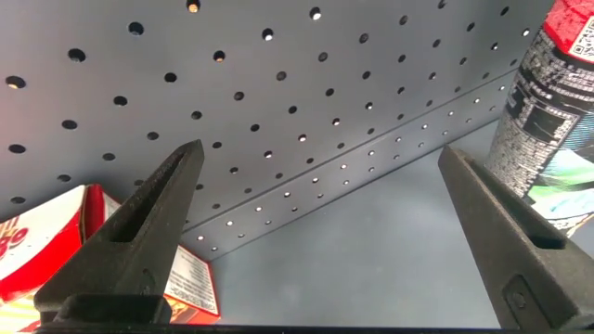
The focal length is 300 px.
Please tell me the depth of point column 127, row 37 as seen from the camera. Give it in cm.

Close to 12.1 centimeters.

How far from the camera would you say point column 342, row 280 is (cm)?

That's 23.5 centimeters.

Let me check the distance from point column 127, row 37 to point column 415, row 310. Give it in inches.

Best guess: 9.2 inches.

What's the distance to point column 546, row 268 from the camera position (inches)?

Around 2.9 inches.

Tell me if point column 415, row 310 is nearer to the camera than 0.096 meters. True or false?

false

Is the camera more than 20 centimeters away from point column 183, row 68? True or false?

false

